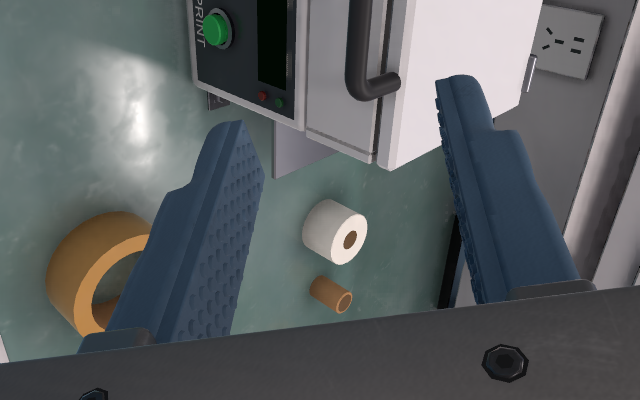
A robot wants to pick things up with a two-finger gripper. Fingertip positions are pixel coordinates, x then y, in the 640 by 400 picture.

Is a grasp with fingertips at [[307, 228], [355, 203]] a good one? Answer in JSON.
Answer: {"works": true}

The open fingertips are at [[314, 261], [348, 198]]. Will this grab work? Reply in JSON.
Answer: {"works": true}

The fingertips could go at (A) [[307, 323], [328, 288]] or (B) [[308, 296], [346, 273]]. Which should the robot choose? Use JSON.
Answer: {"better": "B", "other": "finger_hits_object"}

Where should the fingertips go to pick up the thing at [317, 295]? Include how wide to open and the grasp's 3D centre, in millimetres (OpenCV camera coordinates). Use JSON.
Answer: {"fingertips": [[316, 309], [337, 274]], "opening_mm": 54, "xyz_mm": [10, 123, 749]}

